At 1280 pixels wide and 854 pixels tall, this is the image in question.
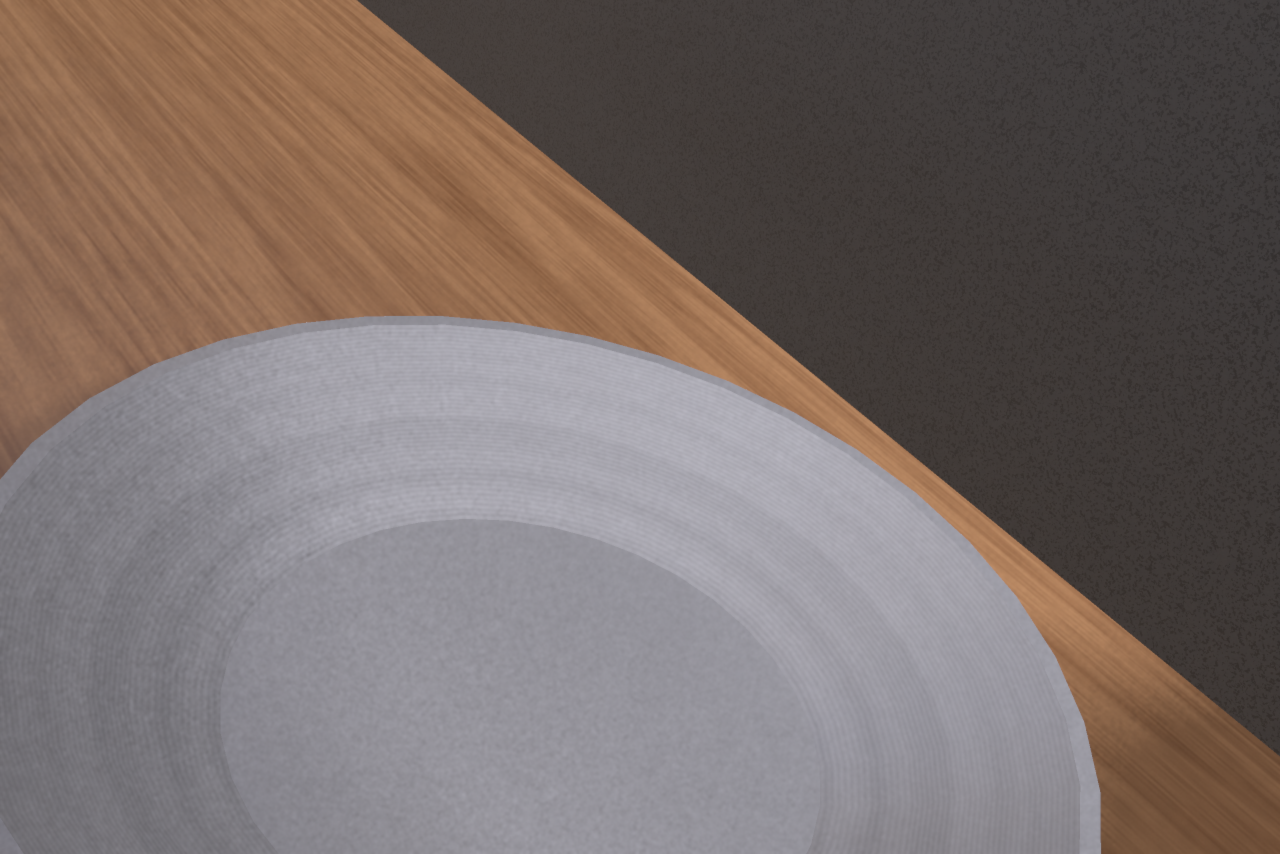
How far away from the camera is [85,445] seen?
0.693ft

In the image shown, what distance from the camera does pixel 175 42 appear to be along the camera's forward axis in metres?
0.397

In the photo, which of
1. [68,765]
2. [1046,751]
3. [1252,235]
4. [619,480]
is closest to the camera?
[68,765]

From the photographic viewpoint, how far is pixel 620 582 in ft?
0.804

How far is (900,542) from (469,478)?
77 millimetres

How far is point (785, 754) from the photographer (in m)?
0.221

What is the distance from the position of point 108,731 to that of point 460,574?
0.224 feet

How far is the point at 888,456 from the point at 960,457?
34.3 centimetres

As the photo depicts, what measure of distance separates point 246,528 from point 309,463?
0.018m

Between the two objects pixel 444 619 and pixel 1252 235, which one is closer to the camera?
pixel 444 619

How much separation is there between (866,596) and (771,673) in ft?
0.073

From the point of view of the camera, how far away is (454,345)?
262 mm

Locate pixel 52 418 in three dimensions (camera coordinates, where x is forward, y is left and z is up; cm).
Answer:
(25.0, 10.4, 0.2)

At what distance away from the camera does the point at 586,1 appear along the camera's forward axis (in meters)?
0.787

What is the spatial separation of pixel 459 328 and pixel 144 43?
0.187m

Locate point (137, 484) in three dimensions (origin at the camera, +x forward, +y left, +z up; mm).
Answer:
(215, 77, -9)

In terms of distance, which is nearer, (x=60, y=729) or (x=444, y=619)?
(x=60, y=729)

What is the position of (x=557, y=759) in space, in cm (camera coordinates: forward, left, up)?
(20.8, 1.2, -4.9)

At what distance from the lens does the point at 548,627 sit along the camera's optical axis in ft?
0.758

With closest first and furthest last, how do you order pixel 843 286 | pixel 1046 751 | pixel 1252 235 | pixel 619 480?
pixel 1046 751 → pixel 619 480 → pixel 1252 235 → pixel 843 286

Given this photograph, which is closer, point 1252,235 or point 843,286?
point 1252,235

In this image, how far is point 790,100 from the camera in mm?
682

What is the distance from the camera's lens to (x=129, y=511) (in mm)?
211
